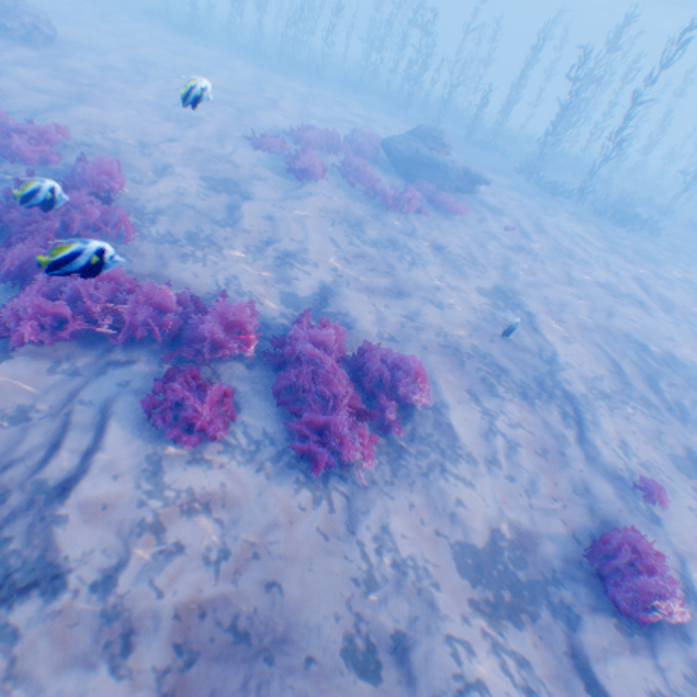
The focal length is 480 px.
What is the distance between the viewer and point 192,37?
2905 centimetres

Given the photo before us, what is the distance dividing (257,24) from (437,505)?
33909 millimetres

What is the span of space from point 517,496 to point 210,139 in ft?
44.3

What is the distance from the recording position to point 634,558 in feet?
21.1

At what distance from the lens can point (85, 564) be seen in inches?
179

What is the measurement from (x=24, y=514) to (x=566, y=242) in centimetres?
1772

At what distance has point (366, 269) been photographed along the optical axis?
36.2 ft

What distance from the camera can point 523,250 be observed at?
15461 mm

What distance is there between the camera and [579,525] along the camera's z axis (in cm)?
700

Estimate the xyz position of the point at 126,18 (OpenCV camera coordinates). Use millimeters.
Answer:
(-13483, -20021, 27327)

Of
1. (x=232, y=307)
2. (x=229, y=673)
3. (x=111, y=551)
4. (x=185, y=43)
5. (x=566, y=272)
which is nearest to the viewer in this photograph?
(x=229, y=673)

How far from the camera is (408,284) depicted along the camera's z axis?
11.1 metres

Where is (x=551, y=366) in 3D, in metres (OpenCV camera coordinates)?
(4.15, 0.33, 10.18)

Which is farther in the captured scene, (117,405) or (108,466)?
(117,405)

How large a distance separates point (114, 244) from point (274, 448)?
527 cm

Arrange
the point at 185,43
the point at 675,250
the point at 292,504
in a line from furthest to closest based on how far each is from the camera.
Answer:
the point at 185,43 → the point at 675,250 → the point at 292,504

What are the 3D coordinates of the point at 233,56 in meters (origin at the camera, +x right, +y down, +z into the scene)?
(-6.97, -17.72, 27.73)

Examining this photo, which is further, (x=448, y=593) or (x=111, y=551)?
(x=448, y=593)

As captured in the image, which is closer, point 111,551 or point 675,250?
point 111,551

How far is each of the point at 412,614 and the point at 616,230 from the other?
2102 cm

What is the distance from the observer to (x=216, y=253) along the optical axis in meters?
9.59

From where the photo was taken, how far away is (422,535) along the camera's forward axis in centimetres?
603

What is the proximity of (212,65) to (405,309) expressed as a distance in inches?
835
